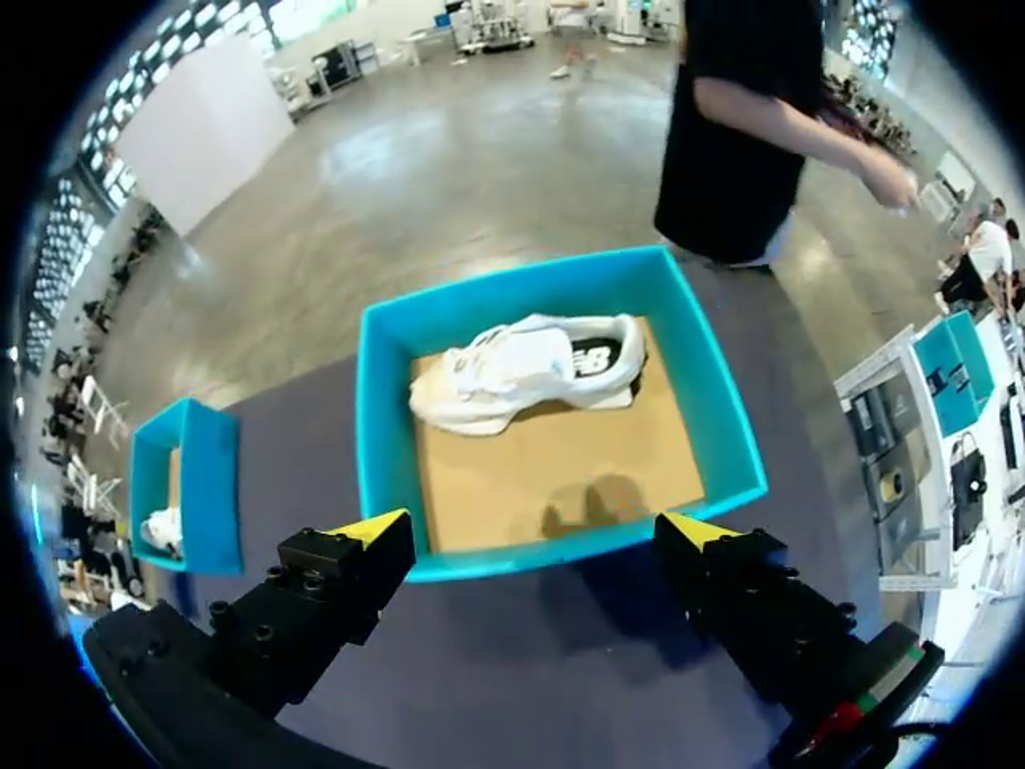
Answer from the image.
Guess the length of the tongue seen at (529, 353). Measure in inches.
3.4 inches
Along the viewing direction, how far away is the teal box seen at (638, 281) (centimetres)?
40.6 centimetres
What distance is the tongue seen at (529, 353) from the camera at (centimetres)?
36.2 centimetres
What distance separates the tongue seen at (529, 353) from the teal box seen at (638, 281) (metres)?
0.179 metres
